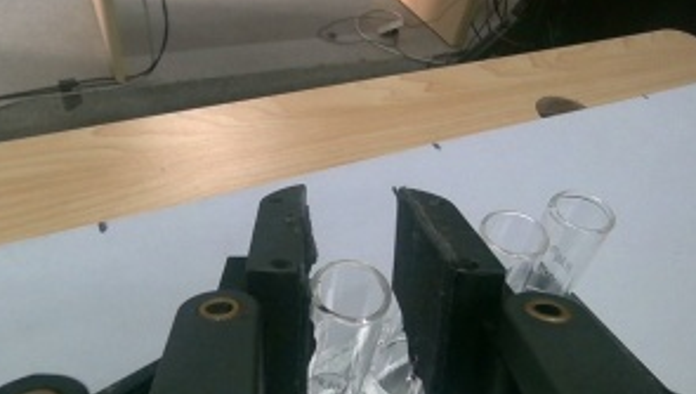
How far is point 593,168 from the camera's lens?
0.341 metres

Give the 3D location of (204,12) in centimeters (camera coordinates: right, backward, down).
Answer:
(-51.3, -180.8, -65.2)

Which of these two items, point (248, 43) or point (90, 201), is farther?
point (248, 43)

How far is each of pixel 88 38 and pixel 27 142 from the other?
5.050 feet

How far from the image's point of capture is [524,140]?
0.349m

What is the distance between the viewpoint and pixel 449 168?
12.38 inches

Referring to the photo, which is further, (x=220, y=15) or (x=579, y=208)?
(x=220, y=15)

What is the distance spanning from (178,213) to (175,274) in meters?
0.038

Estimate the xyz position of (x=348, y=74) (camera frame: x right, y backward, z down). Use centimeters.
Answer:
(-0.4, -166.2, -38.9)

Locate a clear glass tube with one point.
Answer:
(350, 300)

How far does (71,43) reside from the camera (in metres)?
1.580

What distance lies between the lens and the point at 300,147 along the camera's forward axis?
0.337 metres

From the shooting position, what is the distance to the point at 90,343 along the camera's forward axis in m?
0.196

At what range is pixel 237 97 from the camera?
1483 millimetres

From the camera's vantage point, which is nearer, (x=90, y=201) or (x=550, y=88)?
(x=90, y=201)

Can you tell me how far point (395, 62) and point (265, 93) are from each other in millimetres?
490

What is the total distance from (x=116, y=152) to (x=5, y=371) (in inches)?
6.14

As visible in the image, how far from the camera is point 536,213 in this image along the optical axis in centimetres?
30.0
